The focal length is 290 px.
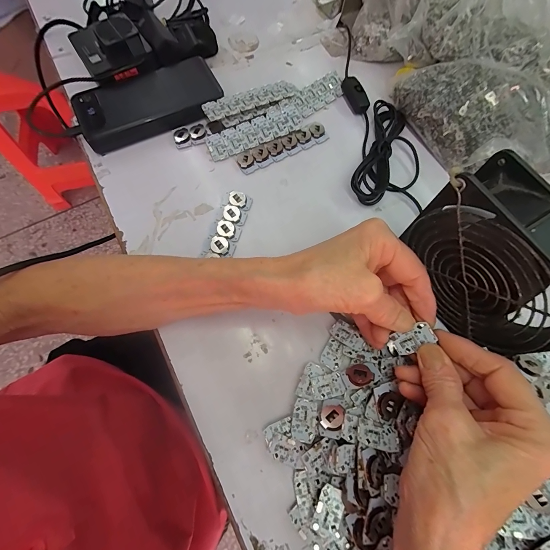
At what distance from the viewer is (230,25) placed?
0.41m

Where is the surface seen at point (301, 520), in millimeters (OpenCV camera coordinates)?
(19, 173, 206)

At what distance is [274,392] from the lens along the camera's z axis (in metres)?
0.24

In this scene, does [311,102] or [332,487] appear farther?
[311,102]

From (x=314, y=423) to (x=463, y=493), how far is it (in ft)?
0.33

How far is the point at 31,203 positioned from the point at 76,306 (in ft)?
4.72

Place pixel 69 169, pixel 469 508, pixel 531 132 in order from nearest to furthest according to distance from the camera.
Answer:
pixel 469 508, pixel 531 132, pixel 69 169

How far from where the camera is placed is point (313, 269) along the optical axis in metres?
0.18

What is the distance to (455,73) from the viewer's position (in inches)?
11.85

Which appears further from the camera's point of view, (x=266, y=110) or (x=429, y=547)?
(x=266, y=110)

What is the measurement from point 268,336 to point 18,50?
38.81 inches

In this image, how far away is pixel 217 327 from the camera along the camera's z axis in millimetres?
257

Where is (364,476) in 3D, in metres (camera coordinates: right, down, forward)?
(0.061, 0.138, 0.199)

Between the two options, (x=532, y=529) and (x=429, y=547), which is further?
(x=532, y=529)

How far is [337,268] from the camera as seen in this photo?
184 mm

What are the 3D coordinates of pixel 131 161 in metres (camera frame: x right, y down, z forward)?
(-0.157, -0.124, 0.319)

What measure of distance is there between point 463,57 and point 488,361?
0.32m

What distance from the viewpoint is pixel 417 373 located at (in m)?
0.20

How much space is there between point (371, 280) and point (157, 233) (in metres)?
0.21

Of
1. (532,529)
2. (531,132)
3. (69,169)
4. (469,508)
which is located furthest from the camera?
(69,169)

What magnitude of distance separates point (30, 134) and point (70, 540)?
158.5cm

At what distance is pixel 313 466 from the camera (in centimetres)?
20.9

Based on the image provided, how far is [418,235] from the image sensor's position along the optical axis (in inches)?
9.11
